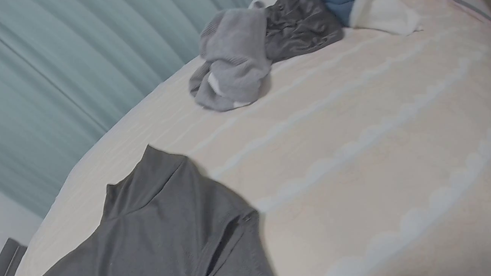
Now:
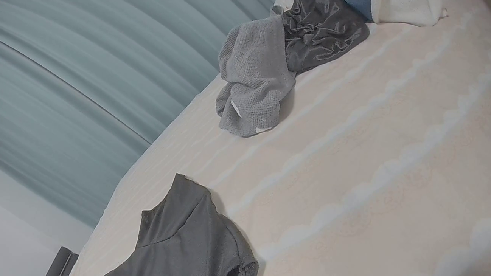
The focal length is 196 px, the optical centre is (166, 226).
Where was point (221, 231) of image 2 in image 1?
[210, 190]
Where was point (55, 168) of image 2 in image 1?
[4, 151]
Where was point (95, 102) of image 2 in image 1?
[54, 82]
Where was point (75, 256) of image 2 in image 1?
[23, 247]
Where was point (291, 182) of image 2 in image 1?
[278, 144]
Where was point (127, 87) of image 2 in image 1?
[90, 69]
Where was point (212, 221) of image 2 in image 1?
[198, 182]
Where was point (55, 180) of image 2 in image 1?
[3, 165]
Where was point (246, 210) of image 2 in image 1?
[233, 171]
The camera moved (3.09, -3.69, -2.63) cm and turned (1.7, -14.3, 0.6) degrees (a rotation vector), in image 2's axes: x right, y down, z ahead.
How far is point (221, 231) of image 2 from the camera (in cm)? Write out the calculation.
In image 1: (210, 190)
Lens distortion: small
Corrected for the turn = (210, 190) rotated by (-1.7, 14.3, -0.6) degrees = (265, 192)
Parallax in x = 265 - 221 = 44 px
Pixels from centre = 265 - 166 = 99 px
Depth = (focal length * move right - pixels from centre * move ahead) / parallax = (196 * 3.09 - 99 * (-2.63)) / 44 = (605.64 - (-260.37)) / 44 = 866.01 / 44 = 19.7 cm
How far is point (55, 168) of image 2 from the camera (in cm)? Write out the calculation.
In image 1: (4, 151)
Lens distortion: too large to triangulate
Depth by eye: about 195.9 cm
